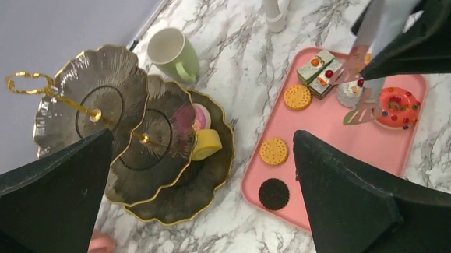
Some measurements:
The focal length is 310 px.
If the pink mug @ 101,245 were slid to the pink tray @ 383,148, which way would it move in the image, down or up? Up.
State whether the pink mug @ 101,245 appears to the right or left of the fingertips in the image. Left.
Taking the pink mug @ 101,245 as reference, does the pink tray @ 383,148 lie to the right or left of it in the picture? Right.
